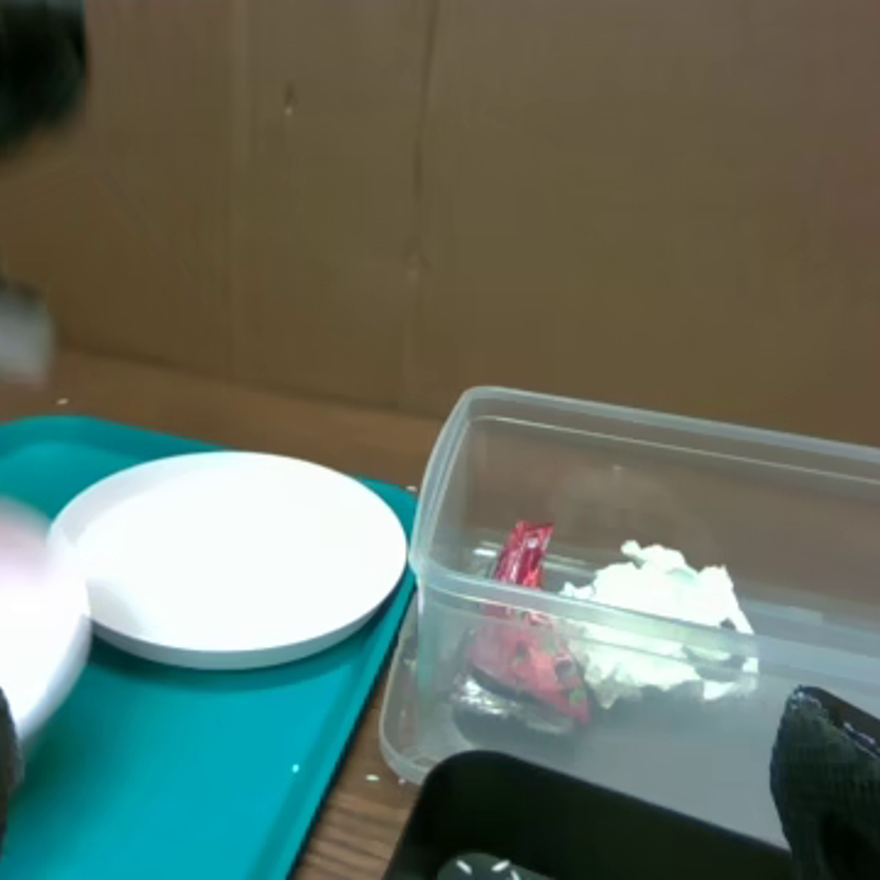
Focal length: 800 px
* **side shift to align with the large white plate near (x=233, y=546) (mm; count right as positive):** -90
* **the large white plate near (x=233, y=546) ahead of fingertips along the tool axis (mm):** 302
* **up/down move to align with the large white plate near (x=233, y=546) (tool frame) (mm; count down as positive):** 166
